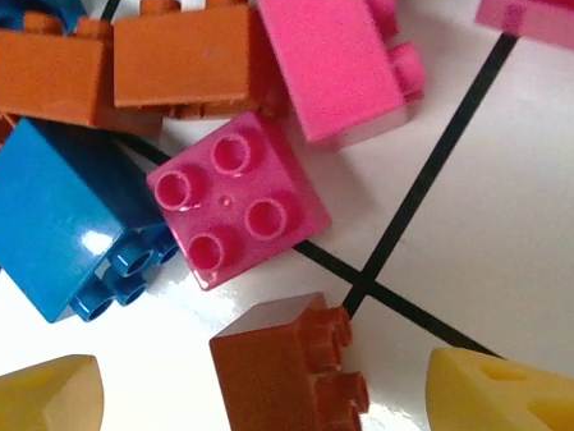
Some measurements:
1. If this photo were flipped upside down, would the blue lego @ (62,209) appear below the orange-brown brick @ (292,403)?
yes
2. If the image were rotated 180 degrees, which side of the orange-brown brick @ (292,403) would the blue lego @ (62,209) be on, left or right?
right
3. If the blue lego @ (62,209) drifted to the left in the image, would it gain clearance from the pink lego @ (238,200)?
yes
